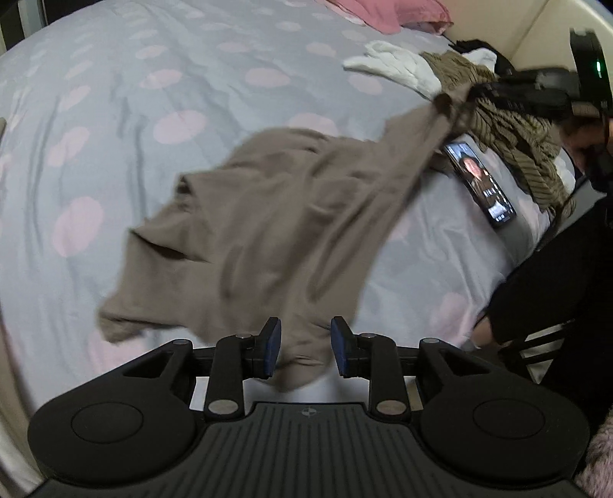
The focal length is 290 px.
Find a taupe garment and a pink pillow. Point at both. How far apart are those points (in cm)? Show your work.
Taupe garment: at (282, 232), depth ≈ 25.4 cm
Pink pillow: at (386, 16), depth ≈ 65.8 cm
Gap in the image plane ≈ 79.4 cm
Depth gap = 65.8 - 25.4 = 40.4 cm
Total distance = √(gap in the image plane² + depth gap²) = √(79.4² + 40.4²) = 89.1 cm
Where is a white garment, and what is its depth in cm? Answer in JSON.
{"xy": [386, 59], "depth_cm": 49.4}
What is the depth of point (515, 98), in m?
0.19
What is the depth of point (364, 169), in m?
0.31
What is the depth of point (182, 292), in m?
0.23
